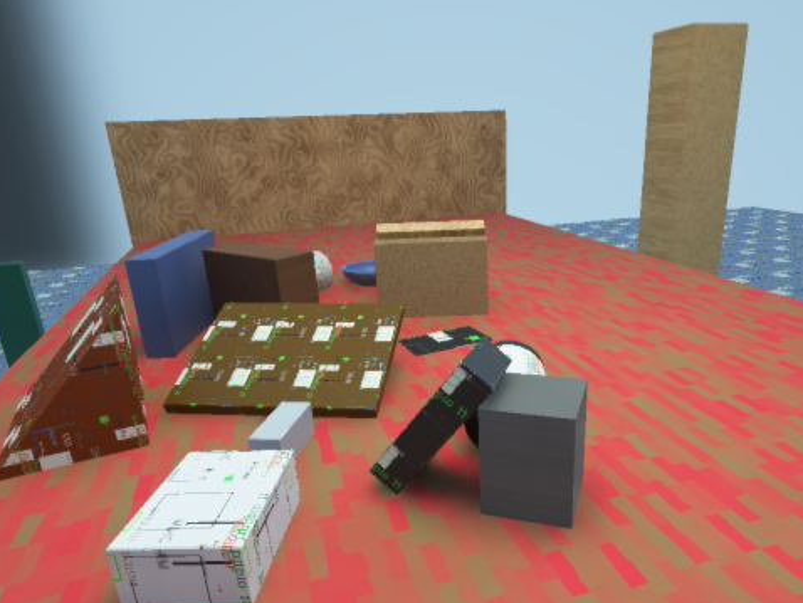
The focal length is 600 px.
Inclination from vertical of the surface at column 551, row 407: 90°
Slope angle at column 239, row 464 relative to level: 0°
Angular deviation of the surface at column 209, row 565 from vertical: 0°
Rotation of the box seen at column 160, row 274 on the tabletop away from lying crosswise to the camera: 89°
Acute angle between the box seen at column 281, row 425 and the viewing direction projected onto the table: 14°
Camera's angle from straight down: 75°
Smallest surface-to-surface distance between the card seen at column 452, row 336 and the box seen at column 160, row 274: 21.9 cm
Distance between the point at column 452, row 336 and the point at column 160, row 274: 28.9 cm
